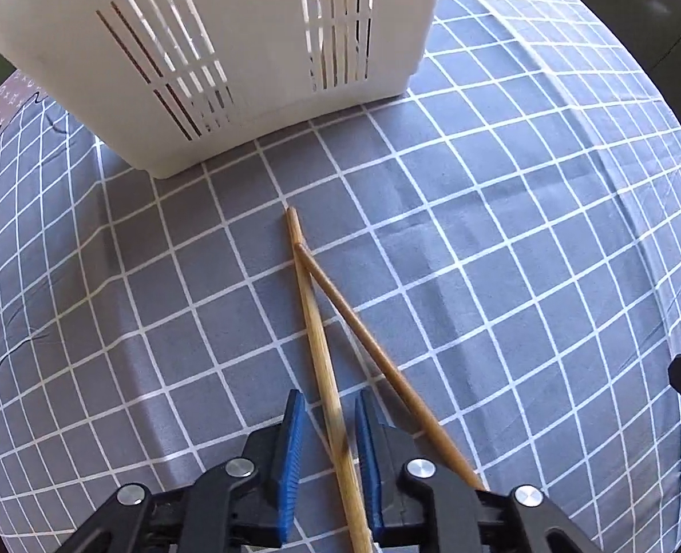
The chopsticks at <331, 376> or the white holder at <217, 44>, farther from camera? chopsticks
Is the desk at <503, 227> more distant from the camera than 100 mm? Yes
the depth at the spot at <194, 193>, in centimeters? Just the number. 14.6
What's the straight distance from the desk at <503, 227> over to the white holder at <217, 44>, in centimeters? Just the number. 13.1
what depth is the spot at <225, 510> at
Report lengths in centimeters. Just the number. 5.8
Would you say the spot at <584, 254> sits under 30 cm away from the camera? Yes
